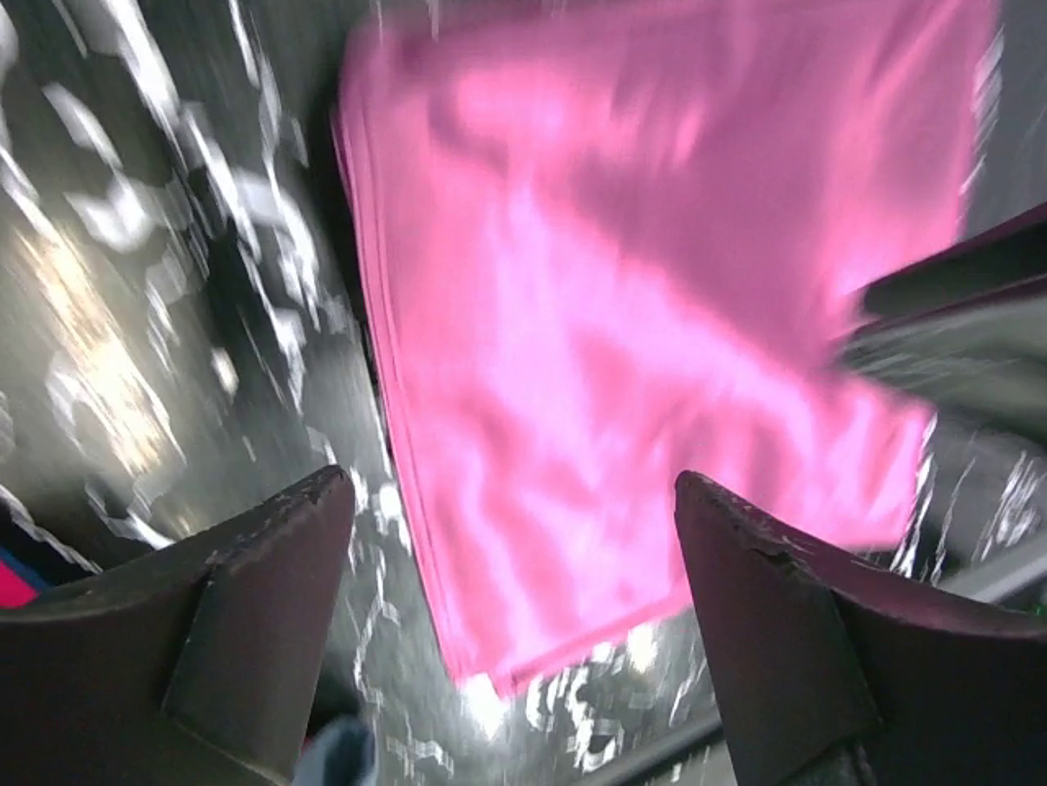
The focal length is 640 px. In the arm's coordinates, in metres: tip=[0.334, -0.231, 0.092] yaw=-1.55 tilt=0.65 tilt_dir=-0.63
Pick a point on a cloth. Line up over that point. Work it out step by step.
Cloth: pixel (630, 208)
Where the gripper would land: (425, 383)
Gap right in the picture ≈ 0.073 m
Gap up in the picture ≈ 0.055 m
Picture right, in the arm's axes = (cos(yaw), sin(yaw)) = (cos(-1.55), sin(-1.55)) = (0.021, -1.000)
Picture up, in the arm's axes = (-sin(yaw), cos(yaw)) = (1.000, 0.021)
Move = gap right · picture right + gap up · picture up = 0.073 · (0.021, -1.000) + 0.055 · (1.000, 0.021) = (0.057, -0.072) m
Target = tip + move = (0.334, -0.231) + (0.057, -0.072) = (0.391, -0.303) m
Distance to move = √(0.057² + (-0.072)²) = 0.092 m
Already lined up (within 0.02 m)? 0.092 ≥ 0.02, so no
